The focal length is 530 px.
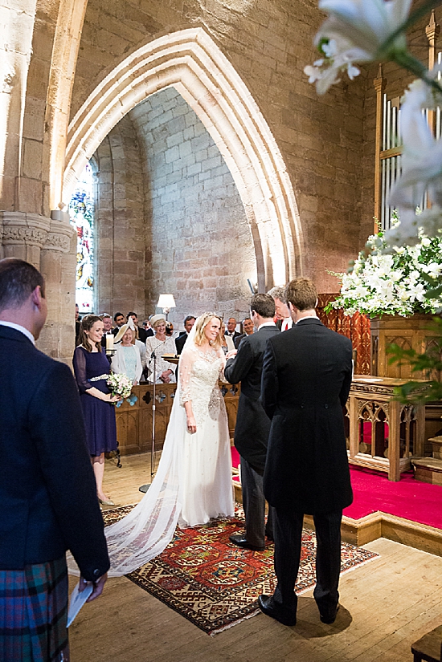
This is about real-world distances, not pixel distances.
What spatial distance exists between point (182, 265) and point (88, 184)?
9.71 ft

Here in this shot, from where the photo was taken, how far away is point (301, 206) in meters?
8.43

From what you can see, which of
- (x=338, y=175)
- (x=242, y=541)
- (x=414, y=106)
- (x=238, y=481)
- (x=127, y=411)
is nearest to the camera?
(x=414, y=106)

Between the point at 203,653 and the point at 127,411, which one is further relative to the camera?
the point at 127,411

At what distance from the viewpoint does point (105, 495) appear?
452 cm

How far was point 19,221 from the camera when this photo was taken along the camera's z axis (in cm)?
452

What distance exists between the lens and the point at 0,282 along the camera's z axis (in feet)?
4.79

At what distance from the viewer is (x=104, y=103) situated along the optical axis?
249 inches

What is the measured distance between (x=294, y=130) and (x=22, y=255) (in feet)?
17.6

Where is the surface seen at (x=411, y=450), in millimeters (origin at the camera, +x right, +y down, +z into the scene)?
(1761, 1110, 4930)

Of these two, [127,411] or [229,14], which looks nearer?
[127,411]

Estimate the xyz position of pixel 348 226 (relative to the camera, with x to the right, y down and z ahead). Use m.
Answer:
(2.25, -1.84, 9.39)

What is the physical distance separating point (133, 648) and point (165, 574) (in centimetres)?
75

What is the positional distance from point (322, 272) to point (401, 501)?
538cm

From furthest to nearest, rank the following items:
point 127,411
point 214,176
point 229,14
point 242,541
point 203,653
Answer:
point 214,176
point 229,14
point 127,411
point 242,541
point 203,653

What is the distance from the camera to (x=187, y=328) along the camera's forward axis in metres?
7.95

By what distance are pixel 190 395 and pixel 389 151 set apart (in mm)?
4689

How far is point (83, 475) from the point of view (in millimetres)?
1438

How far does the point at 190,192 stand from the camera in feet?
37.8

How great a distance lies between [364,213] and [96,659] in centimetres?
870

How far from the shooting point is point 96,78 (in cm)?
614

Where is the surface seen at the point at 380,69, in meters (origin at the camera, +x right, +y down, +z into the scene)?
(1.97, -3.23, 6.56)

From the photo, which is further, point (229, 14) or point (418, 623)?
point (229, 14)
